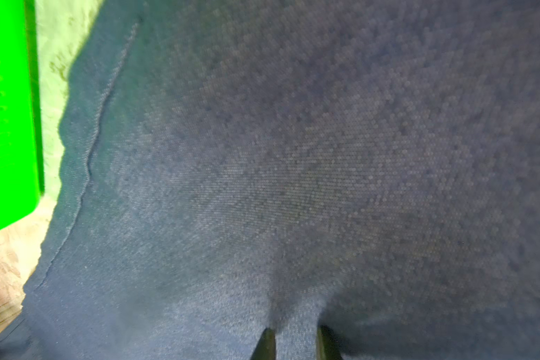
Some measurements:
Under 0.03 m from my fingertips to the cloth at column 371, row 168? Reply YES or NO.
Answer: NO.
